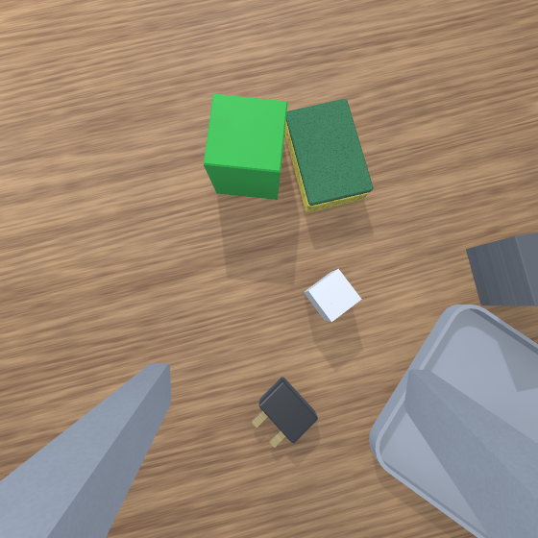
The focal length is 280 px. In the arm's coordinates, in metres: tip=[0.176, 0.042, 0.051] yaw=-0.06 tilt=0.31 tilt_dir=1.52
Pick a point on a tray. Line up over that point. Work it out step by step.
Tray: at (478, 373)
Going straight down, the gripper lands at: (275, 336)
Offset right in the image ≈ 0.184 m
Offset up in the image ≈ -0.027 m
Image right, in the arm's axes = (cos(yaw), sin(yaw)) = (cos(-0.06), sin(-0.06)) = (0.998, -0.060)
Image up, in the arm's axes = (-sin(yaw), cos(yaw)) = (0.060, 0.998)
Move = offset right × image right + offset up × image up = 0.184 × (0.998, -0.060) + (-0.027) × (0.060, 0.998) = (0.182, -0.038) m
New position = tip + move = (0.176, 0.042) + (0.182, -0.038) = (0.358, 0.004) m
Distance to move = √(0.182² + (-0.038)²) = 0.186 m
Lined up before the move (within 0.02 m)? 0.186 ≥ 0.02, so no
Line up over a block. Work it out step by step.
Block: at (332, 295)
Going straight down, the gripper lands at: (275, 336)
Offset right in the image ≈ 0.046 m
Offset up in the image ≈ 0.039 m
Image right, in the arm's axes = (cos(yaw), sin(yaw)) = (cos(-0.06), sin(-0.06)) = (0.998, -0.060)
Image up, in the arm's axes = (-sin(yaw), cos(yaw)) = (0.060, 0.998)
Move = offset right × image right + offset up × image up = 0.046 × (0.998, -0.060) + 0.039 × (0.060, 0.998) = (0.048, 0.036) m
New position = tip + move = (0.176, 0.042) + (0.048, 0.036) = (0.224, 0.078) m
Distance to move = √(0.048² + 0.036²) = 0.060 m
Lined up before the move (within 0.02 m)? 0.060 ≥ 0.02, so no
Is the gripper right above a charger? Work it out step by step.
Charger: at (285, 412)
Going straight down, the gripper lands at: (275, 336)
Offset right in the image ≈ 0.010 m
Offset up in the image ≈ -0.060 m
Image right, in the arm's axes = (cos(yaw), sin(yaw)) = (cos(-0.06), sin(-0.06)) = (0.998, -0.060)
Image up, in the arm's axes = (-sin(yaw), cos(yaw)) = (0.060, 0.998)
Move = offset right × image right + offset up × image up = 0.010 × (0.998, -0.060) + (-0.060) × (0.060, 0.998) = (0.006, -0.060) m
New position = tip + move = (0.176, 0.042) + (0.006, -0.060) = (0.182, -0.018) m
Distance to move = √(0.006² + (-0.060)²) = 0.060 m
Lined up (within 0.02 m)? 0.060 ≥ 0.02, so no
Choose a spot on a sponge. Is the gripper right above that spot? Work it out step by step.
Sponge: at (327, 156)
Going straight down, the gripper lands at: (275, 336)
Offset right in the image ≈ 0.041 m
Offset up in the image ≈ 0.162 m
Image right, in the arm's axes = (cos(yaw), sin(yaw)) = (cos(-0.06), sin(-0.06)) = (0.998, -0.060)
Image up, in the arm's axes = (-sin(yaw), cos(yaw)) = (0.060, 0.998)
Move = offset right × image right + offset up × image up = 0.041 × (0.998, -0.060) + 0.162 × (0.060, 0.998) = (0.051, 0.159) m
New position = tip + move = (0.176, 0.042) + (0.051, 0.159) = (0.227, 0.201) m
Distance to move = √(0.051² + 0.159²) = 0.167 m
Lined up (within 0.02 m)? 0.167 ≥ 0.02, so no
